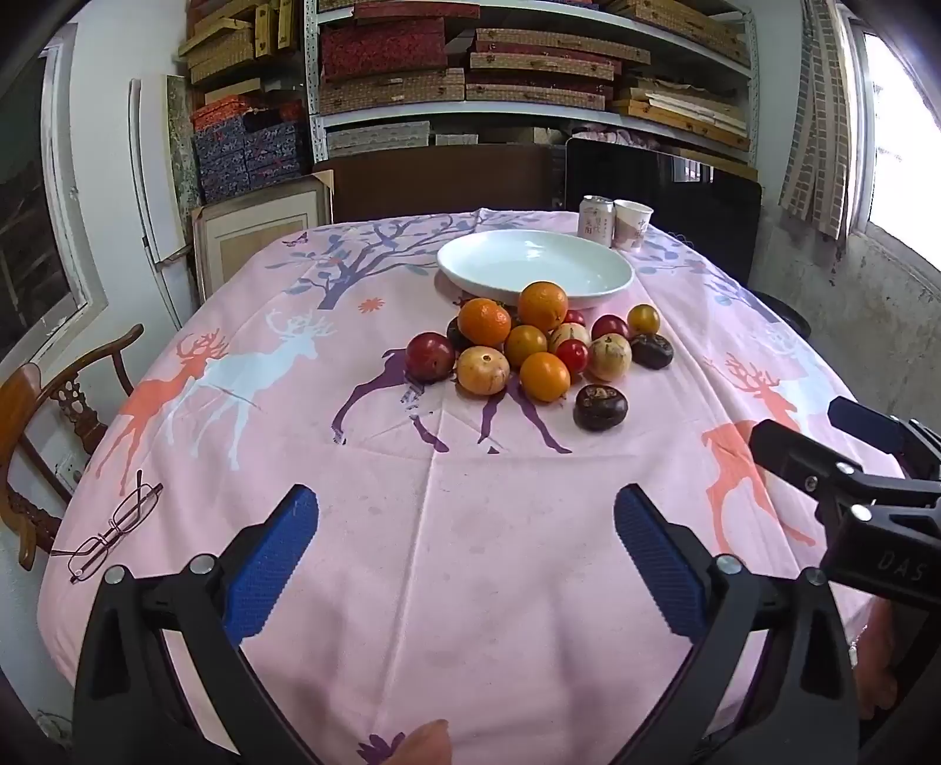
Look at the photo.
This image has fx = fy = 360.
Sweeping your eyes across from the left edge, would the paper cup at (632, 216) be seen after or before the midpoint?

after

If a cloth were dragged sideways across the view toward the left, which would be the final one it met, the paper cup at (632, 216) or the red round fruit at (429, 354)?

the red round fruit

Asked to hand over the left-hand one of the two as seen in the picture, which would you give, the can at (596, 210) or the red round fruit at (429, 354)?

the red round fruit

